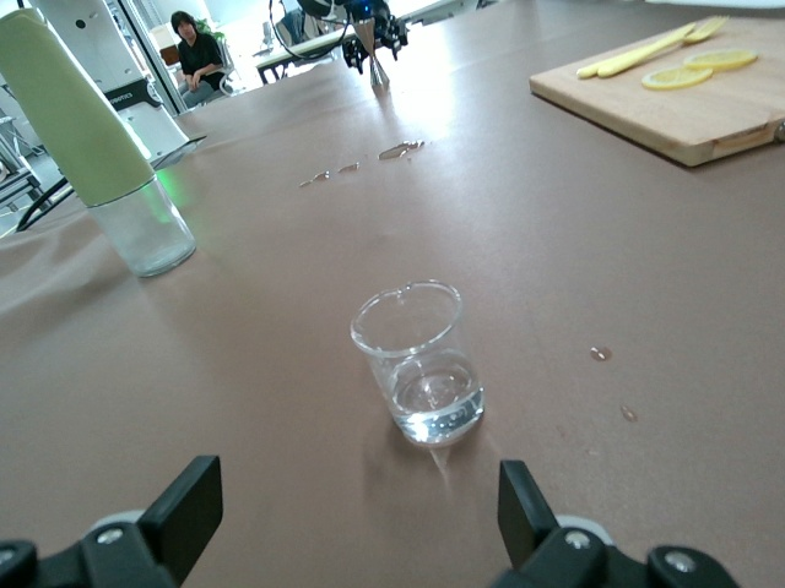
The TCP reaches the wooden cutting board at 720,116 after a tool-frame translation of 10.3 inches right, 6.8 inches up and 8.5 inches forward.
